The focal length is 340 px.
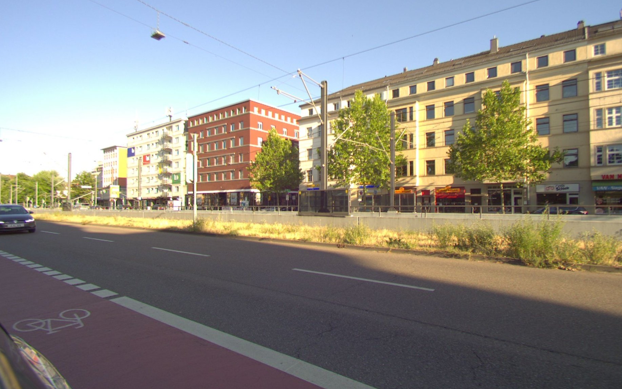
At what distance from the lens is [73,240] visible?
1391 cm

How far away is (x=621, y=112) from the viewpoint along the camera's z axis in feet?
101

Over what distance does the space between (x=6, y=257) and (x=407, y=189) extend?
132 feet

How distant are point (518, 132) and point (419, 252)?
26.1 m

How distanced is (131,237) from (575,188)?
38.5m

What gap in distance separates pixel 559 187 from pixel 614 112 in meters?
7.80

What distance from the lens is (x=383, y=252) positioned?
8.99 metres

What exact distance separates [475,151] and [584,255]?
94.7 ft

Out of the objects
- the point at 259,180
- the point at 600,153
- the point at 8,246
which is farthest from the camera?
the point at 259,180

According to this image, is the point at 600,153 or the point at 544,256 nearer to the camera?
the point at 544,256

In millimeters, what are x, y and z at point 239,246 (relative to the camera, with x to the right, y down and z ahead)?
(-2294, 1634, 10884)

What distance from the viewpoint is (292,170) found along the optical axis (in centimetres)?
4933

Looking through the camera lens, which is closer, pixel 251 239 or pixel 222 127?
pixel 251 239

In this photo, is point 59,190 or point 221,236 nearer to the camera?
point 221,236

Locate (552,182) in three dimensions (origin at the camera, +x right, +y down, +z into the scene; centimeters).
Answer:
(2446, -119, 3428)

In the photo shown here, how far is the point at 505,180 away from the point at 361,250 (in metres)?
33.3

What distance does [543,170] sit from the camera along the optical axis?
2906cm

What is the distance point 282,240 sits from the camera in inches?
448

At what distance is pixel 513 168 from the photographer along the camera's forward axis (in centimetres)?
3092

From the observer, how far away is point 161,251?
10.1m

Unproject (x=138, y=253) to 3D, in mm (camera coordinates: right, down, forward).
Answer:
(-5020, 1683, 9801)

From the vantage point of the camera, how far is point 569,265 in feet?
21.8

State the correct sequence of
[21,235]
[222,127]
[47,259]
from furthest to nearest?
[222,127], [21,235], [47,259]
